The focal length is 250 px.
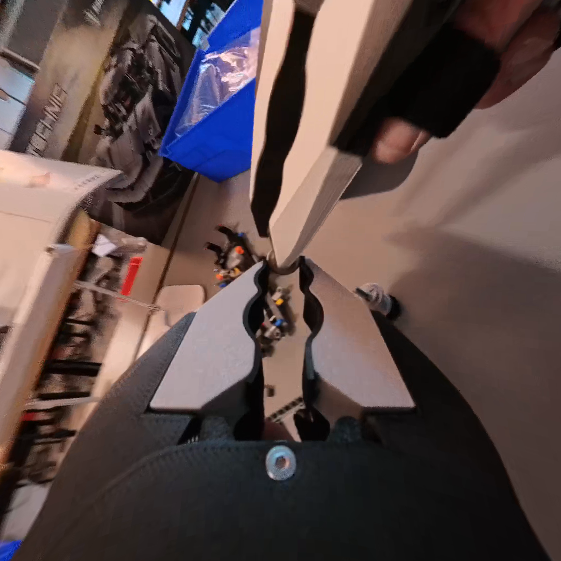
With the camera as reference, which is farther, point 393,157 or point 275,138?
point 275,138

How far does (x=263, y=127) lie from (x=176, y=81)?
53.0 centimetres

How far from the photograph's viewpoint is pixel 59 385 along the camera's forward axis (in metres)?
3.602

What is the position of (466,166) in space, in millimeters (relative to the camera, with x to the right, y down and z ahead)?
(138, -84, 188)

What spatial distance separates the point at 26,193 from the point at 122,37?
0.325 metres

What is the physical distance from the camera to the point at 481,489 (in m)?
0.047

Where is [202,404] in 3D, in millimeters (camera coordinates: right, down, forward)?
(-20, 31, 63)

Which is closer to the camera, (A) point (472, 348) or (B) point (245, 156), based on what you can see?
(A) point (472, 348)

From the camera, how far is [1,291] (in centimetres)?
27.3

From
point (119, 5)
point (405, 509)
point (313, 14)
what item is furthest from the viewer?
point (119, 5)

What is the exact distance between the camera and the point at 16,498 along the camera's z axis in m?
1.406

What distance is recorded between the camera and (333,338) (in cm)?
8.2

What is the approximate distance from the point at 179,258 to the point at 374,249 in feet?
1.256

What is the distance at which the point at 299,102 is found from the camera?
4.37 inches

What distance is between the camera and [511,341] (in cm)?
14.2

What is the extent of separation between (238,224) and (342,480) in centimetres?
36.3

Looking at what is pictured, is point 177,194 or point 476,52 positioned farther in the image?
point 177,194

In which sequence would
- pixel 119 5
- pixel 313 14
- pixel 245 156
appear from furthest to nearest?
1. pixel 119 5
2. pixel 245 156
3. pixel 313 14

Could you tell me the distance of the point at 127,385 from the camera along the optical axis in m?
0.067

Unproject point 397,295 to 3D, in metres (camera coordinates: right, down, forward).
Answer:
(0.089, 0.012, 0.192)

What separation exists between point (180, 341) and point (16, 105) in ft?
26.023

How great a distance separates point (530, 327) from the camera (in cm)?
13.8

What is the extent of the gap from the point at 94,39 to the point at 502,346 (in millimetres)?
655
